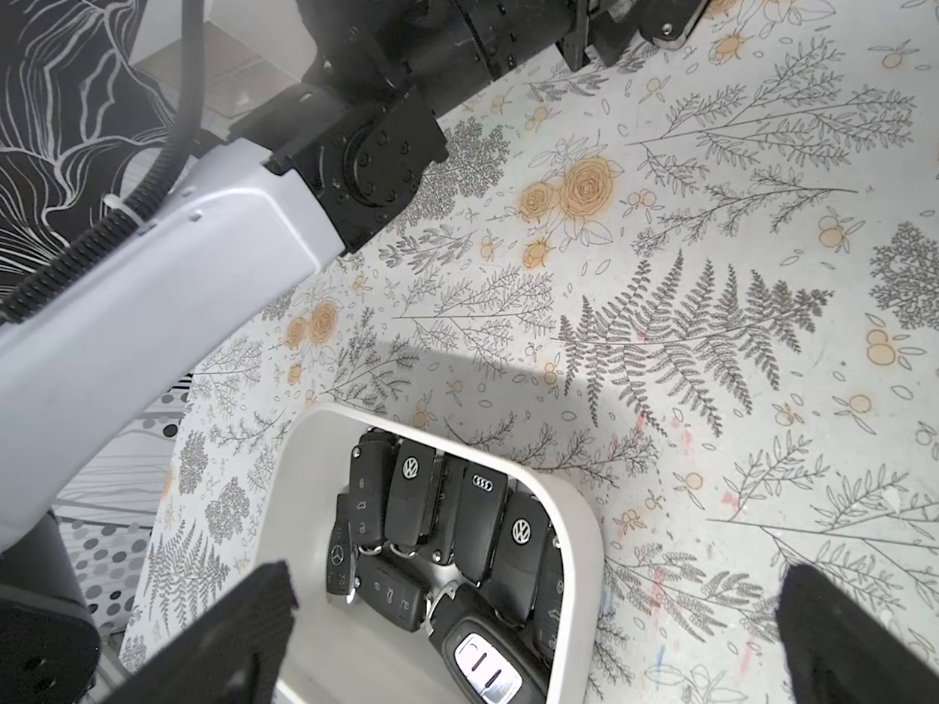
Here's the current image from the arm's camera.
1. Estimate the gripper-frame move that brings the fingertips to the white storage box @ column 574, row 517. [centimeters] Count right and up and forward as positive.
+2.0, -11.7, +12.3
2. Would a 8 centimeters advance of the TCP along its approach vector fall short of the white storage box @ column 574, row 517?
Yes.
